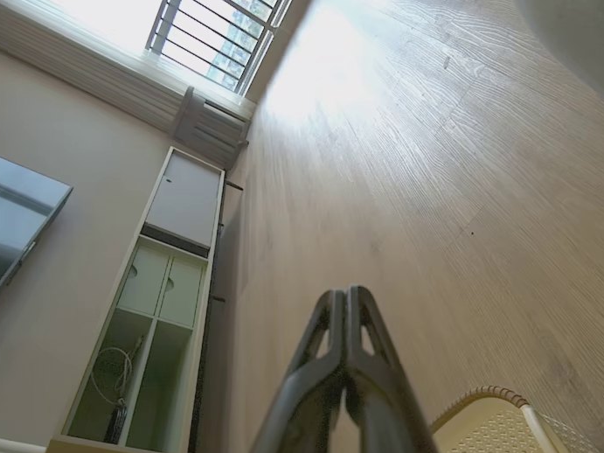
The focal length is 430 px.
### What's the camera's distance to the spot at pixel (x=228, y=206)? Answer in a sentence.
The range from the camera to the spot at pixel (x=228, y=206) is 124 in.

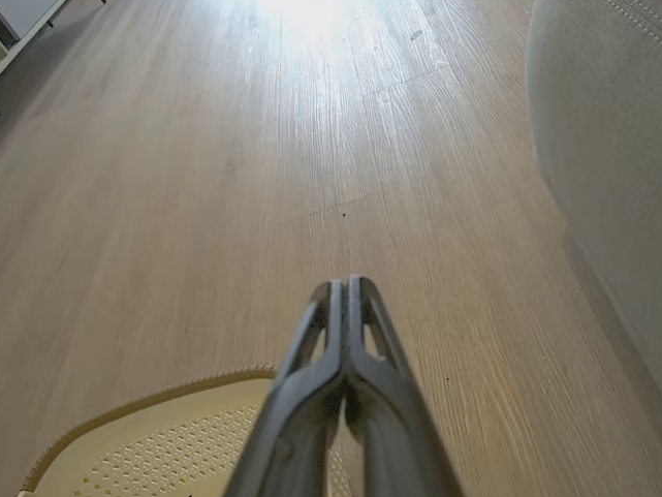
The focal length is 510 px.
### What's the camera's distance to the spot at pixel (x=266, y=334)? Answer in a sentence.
The range from the camera to the spot at pixel (x=266, y=334) is 27 in.

